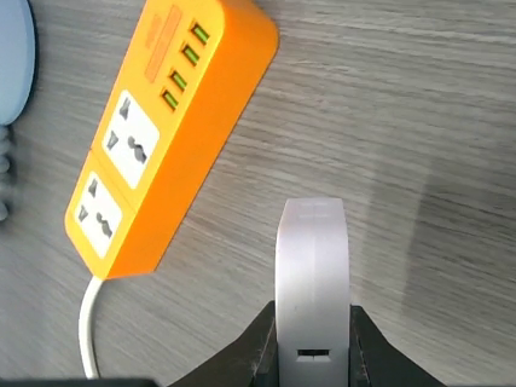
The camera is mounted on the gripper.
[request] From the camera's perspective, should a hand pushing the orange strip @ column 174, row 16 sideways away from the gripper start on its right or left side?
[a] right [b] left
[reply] [a]
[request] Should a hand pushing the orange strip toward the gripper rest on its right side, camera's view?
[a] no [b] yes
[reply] [a]
